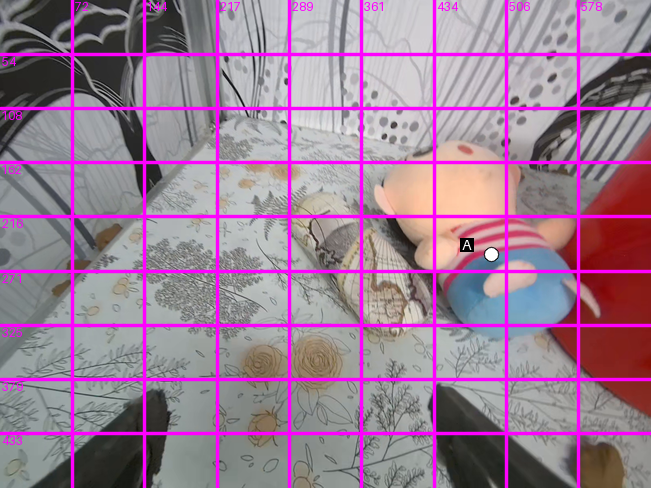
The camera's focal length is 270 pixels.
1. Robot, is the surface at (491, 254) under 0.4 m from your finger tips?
yes
